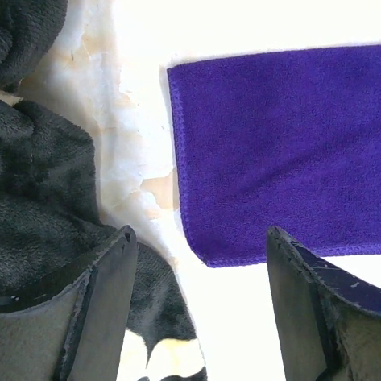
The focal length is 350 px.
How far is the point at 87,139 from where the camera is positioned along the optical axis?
0.218m

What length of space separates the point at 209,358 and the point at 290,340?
19.2 cm

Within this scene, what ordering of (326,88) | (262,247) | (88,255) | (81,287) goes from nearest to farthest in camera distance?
1. (81,287)
2. (88,255)
3. (326,88)
4. (262,247)

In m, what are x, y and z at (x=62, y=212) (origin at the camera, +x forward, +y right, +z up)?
(0.213, -0.078, -0.013)

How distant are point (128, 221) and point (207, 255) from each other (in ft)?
0.206

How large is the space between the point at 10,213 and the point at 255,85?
0.549 feet

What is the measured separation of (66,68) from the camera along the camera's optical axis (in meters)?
0.235

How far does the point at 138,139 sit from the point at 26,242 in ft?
0.325

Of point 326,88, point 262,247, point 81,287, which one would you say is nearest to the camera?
point 81,287

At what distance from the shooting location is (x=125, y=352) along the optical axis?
22.7cm

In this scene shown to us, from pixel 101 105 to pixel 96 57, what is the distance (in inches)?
1.22

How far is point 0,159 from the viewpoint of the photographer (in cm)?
18.6

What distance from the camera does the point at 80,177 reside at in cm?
22.2

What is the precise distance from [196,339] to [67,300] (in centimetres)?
21.3

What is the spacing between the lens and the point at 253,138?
0.785 ft

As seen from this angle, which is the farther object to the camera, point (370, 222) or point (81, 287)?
point (370, 222)

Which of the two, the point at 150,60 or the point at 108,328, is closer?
the point at 108,328

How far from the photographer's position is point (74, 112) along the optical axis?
24.1 centimetres

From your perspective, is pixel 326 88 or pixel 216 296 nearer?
pixel 326 88

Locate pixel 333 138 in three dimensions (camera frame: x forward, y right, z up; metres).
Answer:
(0.235, 0.098, 0.036)

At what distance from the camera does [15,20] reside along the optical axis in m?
0.169

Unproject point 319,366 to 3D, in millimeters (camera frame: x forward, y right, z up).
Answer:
(83, 31, -42)

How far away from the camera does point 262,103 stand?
0.770 ft
